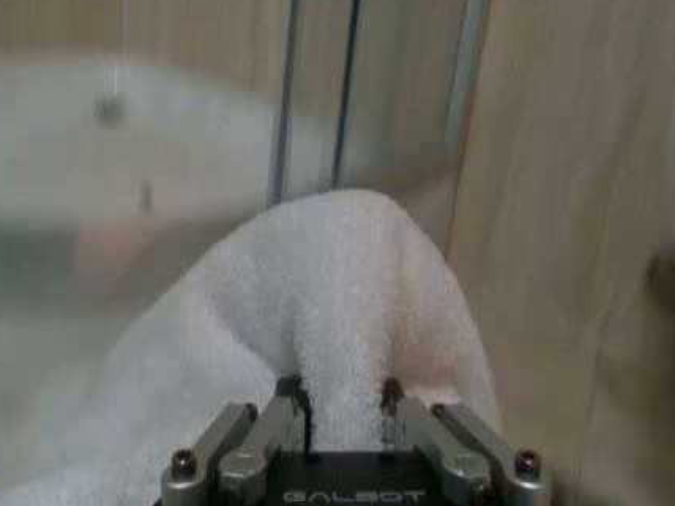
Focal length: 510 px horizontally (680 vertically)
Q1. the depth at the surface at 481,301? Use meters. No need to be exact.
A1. The surface at 481,301 sits about 0.78 meters away.

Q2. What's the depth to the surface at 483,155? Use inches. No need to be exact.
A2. Somewhere near 28 inches.

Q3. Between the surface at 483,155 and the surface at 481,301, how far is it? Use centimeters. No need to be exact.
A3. Straight line: 17 centimeters.

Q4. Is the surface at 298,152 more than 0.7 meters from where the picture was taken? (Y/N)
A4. N.

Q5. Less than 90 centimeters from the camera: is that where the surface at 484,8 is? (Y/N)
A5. Y.

